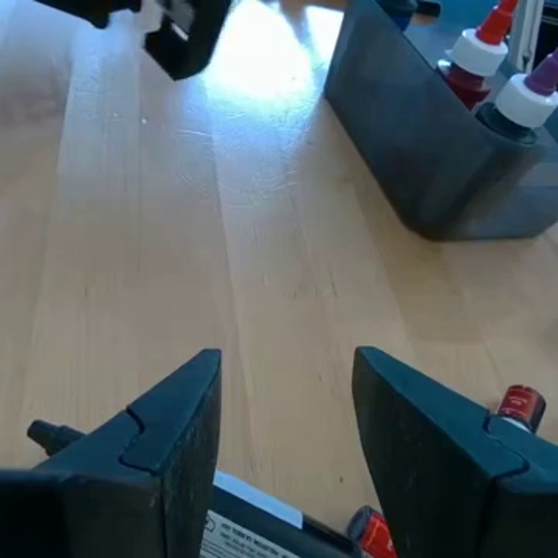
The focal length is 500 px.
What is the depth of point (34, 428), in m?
0.18
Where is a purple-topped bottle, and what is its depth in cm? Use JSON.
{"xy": [527, 99], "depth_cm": 26.5}
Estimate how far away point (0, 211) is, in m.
0.25
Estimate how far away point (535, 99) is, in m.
0.27
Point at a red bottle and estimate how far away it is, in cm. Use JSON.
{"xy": [479, 51], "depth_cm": 28.8}
